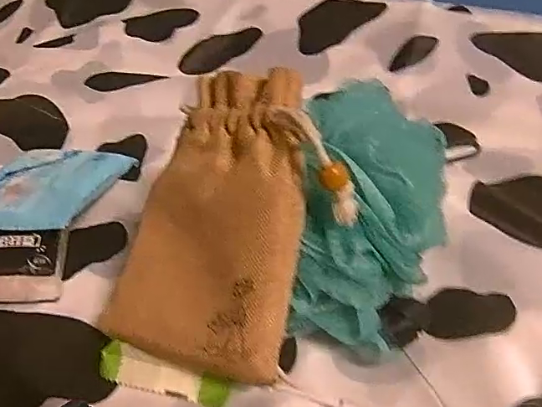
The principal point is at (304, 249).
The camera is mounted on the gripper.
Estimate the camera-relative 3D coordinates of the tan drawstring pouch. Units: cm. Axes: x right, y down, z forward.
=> (-4.4, 1.6, 26.2)
